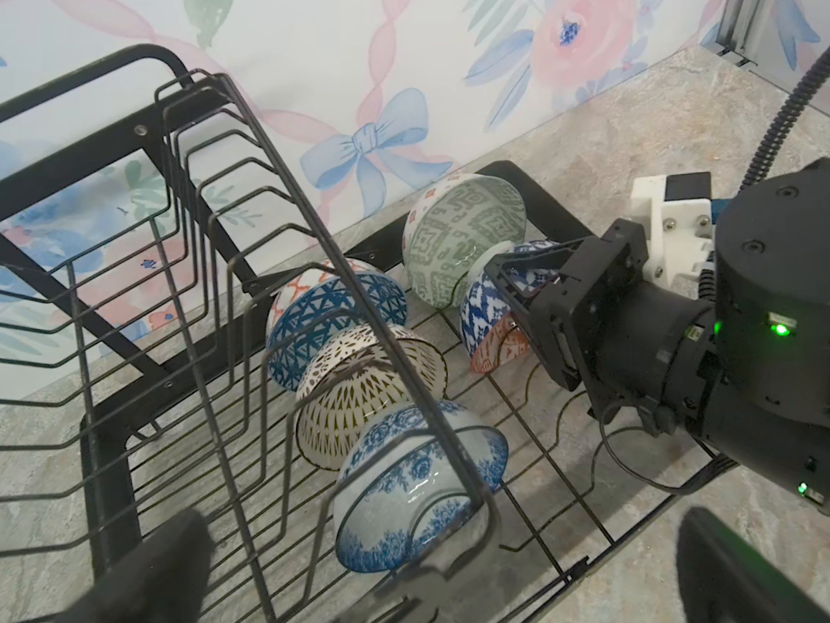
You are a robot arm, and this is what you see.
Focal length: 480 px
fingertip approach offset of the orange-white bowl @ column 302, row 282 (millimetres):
241
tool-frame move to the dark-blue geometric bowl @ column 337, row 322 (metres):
0.073 to the left, 0.105 down and 0.229 forward
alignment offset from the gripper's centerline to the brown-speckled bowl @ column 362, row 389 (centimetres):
5.2 to the left and 13.4 down
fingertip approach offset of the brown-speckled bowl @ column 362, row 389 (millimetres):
196
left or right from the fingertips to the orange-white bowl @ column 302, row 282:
left
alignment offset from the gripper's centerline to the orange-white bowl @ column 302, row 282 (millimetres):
97 to the left and 81 down
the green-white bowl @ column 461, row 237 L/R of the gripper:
right
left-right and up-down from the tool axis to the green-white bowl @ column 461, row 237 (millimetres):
19 to the right and 71 down
